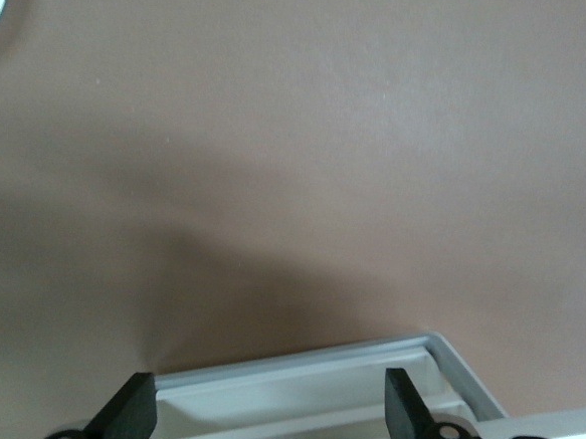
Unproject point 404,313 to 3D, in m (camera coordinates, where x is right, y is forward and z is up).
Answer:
(0.103, 0.357, -0.088)

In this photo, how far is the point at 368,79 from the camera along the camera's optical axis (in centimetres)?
30.1

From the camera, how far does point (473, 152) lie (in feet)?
1.048

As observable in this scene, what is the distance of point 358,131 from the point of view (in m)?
0.311

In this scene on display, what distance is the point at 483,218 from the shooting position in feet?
1.099

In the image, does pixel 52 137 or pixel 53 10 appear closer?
pixel 53 10

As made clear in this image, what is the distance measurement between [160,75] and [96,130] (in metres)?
0.065

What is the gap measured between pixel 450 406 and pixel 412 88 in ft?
0.787

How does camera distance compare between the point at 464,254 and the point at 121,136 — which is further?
the point at 464,254

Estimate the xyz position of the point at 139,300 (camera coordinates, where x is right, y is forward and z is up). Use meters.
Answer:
(-0.135, 0.341, -0.072)

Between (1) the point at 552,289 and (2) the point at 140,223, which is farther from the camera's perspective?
(1) the point at 552,289

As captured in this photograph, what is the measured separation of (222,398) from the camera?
0.343m

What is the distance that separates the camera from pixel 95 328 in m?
0.347

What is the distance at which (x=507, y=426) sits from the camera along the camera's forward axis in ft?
0.599

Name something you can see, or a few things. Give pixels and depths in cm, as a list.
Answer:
- drawer (324, 384): 34.1 cm

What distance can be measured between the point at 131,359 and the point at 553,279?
39.8cm

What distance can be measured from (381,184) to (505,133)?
0.108 metres

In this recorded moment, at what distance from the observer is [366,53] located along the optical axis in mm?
297
